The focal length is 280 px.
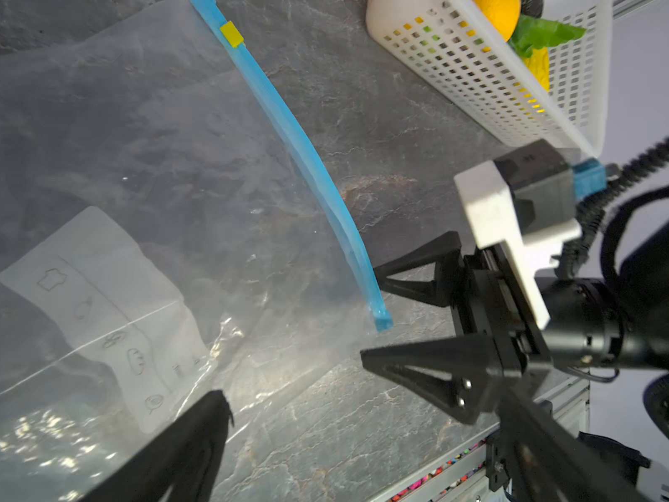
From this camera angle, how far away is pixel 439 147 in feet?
1.059

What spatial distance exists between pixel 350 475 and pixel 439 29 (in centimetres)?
36.9

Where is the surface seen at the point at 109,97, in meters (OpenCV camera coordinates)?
(-0.130, -0.084, 0.175)

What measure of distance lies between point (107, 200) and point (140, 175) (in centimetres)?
2.2

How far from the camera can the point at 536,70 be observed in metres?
0.345

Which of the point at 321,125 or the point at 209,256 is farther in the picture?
the point at 321,125

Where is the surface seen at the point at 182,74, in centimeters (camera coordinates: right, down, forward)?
(-9.8, -10.8, 19.3)

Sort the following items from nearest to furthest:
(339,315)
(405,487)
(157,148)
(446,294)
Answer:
(157,148), (446,294), (339,315), (405,487)

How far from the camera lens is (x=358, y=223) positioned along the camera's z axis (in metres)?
0.265

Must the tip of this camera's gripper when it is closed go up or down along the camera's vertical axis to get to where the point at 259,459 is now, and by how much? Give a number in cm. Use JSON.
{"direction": "down", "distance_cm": 9.8}

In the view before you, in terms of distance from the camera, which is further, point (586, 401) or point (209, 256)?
point (586, 401)

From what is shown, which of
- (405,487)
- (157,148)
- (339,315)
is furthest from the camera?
(405,487)

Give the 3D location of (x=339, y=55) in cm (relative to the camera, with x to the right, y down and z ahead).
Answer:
(0.6, -16.6, 25.3)

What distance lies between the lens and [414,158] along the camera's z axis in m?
0.303

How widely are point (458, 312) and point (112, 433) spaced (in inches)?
9.36

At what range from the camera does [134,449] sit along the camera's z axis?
0.184m

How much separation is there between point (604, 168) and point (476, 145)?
27.3 cm

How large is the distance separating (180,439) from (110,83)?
0.624 feet

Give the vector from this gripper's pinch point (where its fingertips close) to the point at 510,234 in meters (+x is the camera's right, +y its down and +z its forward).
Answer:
(0.077, -0.057, 0.034)

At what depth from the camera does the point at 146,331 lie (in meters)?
0.186

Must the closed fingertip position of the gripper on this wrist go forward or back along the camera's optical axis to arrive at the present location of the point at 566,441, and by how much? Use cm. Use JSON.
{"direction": "back", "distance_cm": 3.5}

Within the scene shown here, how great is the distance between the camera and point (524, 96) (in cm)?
25.6

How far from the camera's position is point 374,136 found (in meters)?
0.274

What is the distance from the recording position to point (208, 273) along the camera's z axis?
20.2cm

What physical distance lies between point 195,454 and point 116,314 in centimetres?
13.0

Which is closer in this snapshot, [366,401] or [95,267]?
[95,267]

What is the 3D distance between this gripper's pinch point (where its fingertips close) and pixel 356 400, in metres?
0.191
